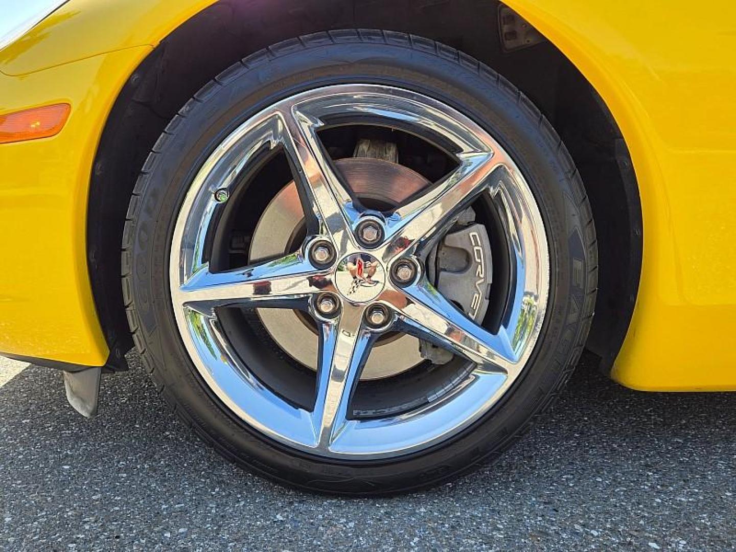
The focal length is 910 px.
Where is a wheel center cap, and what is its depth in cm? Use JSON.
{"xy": [360, 277], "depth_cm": 121.8}
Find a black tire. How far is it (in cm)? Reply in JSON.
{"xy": [391, 70], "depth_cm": 118.7}
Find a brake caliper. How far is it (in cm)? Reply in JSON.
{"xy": [461, 275], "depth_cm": 129.6}
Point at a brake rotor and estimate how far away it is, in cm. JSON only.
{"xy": [287, 235], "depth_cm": 134.0}
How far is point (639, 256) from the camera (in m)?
1.217
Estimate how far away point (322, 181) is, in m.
1.216
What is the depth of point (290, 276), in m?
1.226
